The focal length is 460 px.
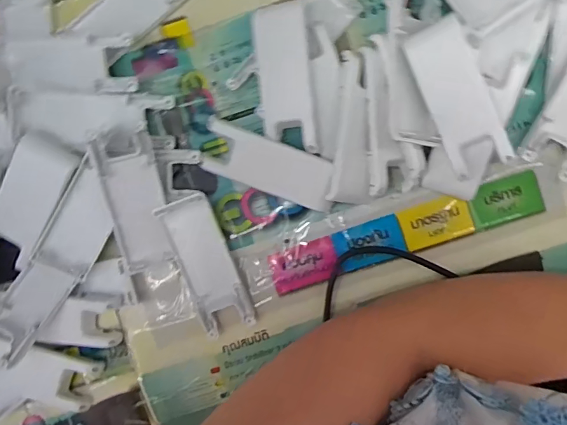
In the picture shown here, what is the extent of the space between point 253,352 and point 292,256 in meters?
0.081

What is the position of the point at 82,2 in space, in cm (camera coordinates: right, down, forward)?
(-14.6, -15.3, 34.8)

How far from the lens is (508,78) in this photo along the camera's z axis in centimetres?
29.3

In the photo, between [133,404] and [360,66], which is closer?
[360,66]

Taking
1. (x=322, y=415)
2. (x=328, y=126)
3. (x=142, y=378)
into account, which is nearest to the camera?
(x=322, y=415)

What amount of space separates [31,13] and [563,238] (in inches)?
16.59

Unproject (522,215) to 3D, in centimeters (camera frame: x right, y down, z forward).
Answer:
(17.8, 0.2, 33.4)

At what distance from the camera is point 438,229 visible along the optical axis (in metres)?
0.340

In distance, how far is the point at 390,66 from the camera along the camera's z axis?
309 mm

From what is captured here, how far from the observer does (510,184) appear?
336mm

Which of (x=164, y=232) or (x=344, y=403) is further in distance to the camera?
(x=164, y=232)

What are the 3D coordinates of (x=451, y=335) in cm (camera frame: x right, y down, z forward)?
(10.2, 7.4, 27.4)

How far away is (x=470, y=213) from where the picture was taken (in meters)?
0.337

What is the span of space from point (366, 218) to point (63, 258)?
0.730 feet

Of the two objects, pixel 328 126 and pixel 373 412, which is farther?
pixel 328 126

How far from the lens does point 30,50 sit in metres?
0.343

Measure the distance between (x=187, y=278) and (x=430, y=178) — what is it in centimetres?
19.4

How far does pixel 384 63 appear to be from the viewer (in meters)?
0.311

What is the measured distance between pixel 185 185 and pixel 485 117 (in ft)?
0.718

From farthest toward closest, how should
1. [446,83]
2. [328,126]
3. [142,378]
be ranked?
[142,378] > [328,126] > [446,83]

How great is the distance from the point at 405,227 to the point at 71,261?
0.244 metres

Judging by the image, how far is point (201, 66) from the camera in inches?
13.90

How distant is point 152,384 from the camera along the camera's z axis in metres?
0.366
